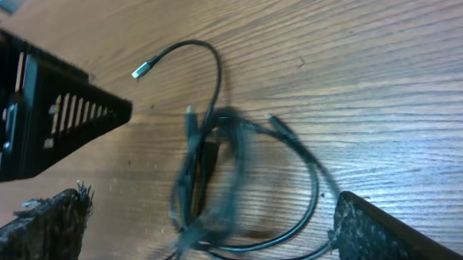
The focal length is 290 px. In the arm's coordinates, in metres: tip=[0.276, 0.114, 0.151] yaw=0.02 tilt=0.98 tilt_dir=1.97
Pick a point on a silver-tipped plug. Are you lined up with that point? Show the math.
Silver-tipped plug: at (140, 71)
Spot straight below the gripper: (315, 225)
Gap right in the picture ≈ -0.214 m
Gap up in the picture ≈ 0.204 m
Picture right, in the arm's axes = (cos(yaw), sin(yaw)) = (cos(0.02), sin(0.02)) = (1.000, 0.020)
Picture up, in the arm's axes = (-sin(yaw), cos(yaw)) = (-0.020, 1.000)
Move = gap right · picture right + gap up · picture up = -0.214 · (1.000, 0.020) + 0.204 · (-0.020, 1.000) = (-0.218, 0.200) m
Goal = tip + move = (0.276, 0.114) + (-0.218, 0.200) = (0.058, 0.314) m
Distance to move = √((-0.218)² + 0.200²) = 0.296 m
Lined up (within 0.02 m)? 0.296 ≥ 0.02, so no
